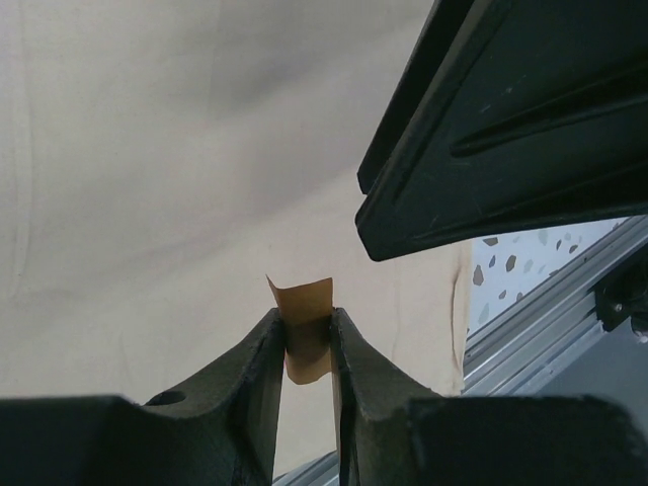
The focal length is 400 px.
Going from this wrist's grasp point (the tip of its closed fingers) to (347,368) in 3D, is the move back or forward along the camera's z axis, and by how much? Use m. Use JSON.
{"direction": "back", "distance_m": 0.060}

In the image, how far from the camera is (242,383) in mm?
80

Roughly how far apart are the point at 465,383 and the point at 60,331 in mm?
332

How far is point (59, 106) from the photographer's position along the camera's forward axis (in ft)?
0.607

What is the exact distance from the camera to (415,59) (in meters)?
0.123

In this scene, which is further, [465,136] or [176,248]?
[176,248]

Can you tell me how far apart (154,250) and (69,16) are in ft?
0.384

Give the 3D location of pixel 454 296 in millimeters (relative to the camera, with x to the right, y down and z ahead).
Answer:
(104, 42, 332)

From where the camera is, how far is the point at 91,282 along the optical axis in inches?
8.33

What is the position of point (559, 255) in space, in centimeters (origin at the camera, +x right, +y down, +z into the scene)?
(22.7, 0.9, 38.8)

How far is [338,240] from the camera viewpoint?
0.270 meters

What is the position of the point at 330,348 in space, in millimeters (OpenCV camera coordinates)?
(0, 37, 143)

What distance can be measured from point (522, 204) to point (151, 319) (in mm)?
210

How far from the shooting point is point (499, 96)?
0.083m

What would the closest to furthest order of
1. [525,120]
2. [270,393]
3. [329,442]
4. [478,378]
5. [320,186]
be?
[525,120] → [270,393] → [320,186] → [329,442] → [478,378]

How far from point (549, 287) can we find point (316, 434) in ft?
0.885

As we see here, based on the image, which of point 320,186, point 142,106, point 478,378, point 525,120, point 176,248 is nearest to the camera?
point 525,120

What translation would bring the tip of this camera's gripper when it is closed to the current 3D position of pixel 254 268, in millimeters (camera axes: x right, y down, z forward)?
(-40, -10, 101)

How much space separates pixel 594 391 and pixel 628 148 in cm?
52.6

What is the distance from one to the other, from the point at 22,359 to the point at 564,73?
26.5 centimetres

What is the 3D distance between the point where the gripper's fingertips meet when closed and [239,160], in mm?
117

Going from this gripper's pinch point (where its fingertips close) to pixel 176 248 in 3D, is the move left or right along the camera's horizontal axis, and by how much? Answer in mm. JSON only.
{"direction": "left", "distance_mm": 80}

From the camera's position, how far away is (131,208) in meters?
0.210

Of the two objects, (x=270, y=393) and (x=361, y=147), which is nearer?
(x=270, y=393)

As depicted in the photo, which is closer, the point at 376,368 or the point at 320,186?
the point at 376,368

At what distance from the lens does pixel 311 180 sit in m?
0.249

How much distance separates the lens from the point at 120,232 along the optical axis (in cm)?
21.1
